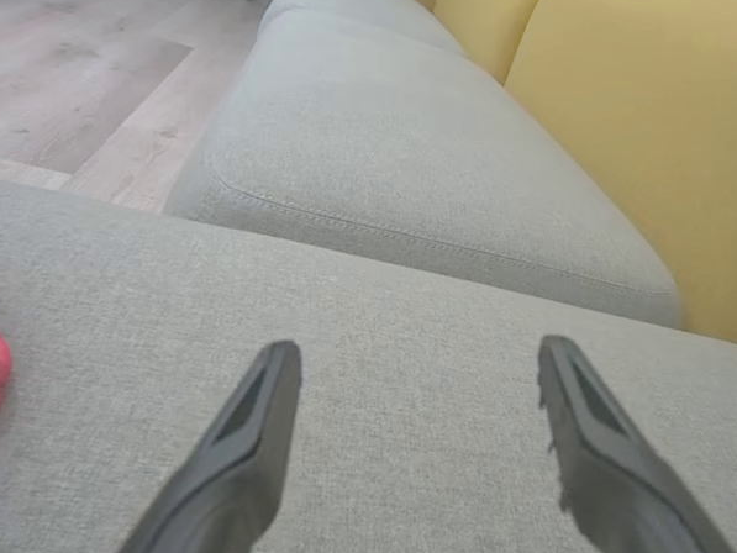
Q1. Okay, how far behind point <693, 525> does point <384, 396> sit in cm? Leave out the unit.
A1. 21.7

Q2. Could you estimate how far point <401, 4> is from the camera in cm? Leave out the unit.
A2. 216.5

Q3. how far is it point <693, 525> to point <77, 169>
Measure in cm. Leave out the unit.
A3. 131.7

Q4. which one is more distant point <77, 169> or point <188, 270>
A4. point <77, 169>

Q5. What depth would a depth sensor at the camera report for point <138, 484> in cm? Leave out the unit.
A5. 21.2

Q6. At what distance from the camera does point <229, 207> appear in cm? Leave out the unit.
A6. 55.6

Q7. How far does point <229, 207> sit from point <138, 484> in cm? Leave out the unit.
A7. 37.2

